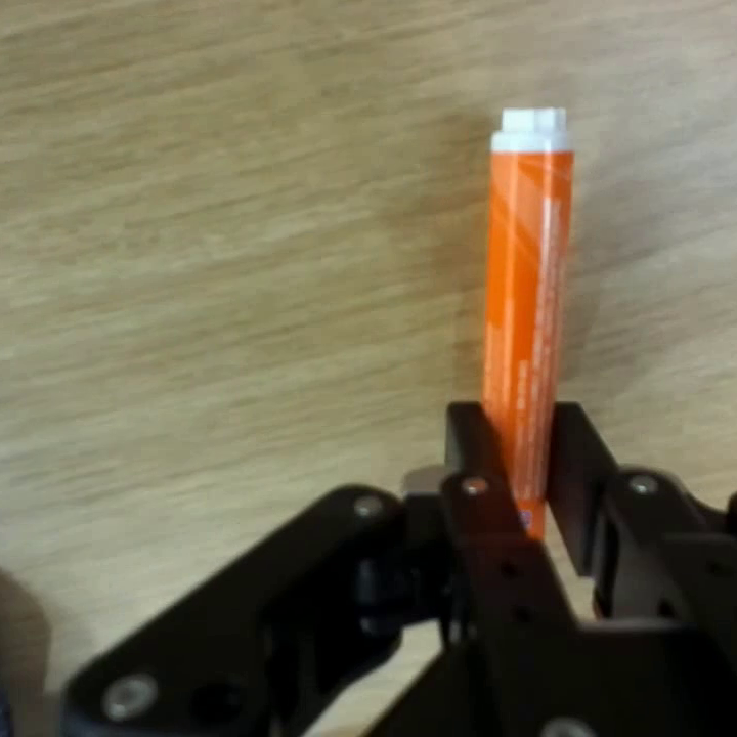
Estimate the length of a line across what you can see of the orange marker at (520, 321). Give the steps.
Real span ≈ 1.5 cm
Edge pixels: (485, 321), (560, 323)
Span in the image = √((560 - 485)² + (323 - 321)²) = 75 px
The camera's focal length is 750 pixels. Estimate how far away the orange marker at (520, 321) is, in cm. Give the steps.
Depth = focal length · real span / span in the image = 750 · 1.5 / 75 = 15.0 cm
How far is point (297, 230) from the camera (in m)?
0.168
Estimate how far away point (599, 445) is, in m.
0.146
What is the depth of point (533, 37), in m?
0.158
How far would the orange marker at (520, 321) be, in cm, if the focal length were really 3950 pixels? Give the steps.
Depth = focal length · real span / span in the image = 3950 · 1.5 / 75 = 79.0 cm
